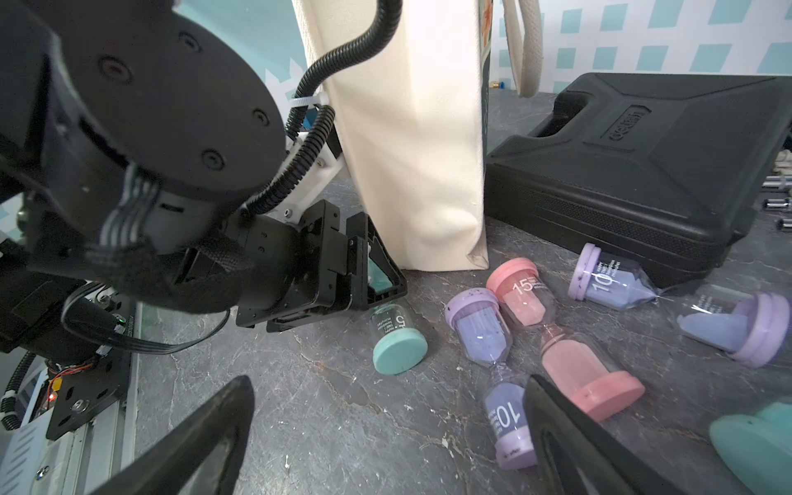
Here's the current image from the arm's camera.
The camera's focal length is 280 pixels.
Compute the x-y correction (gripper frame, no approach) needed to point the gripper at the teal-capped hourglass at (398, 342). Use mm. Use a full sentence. Aligning the claw with the teal-capped hourglass at (398, 342) in gripper coordinates takes 5 mm right and 66 mm down.
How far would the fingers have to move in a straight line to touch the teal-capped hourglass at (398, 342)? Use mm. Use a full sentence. The gap from the gripper tips to the teal-capped hourglass at (398, 342) is around 111 mm.
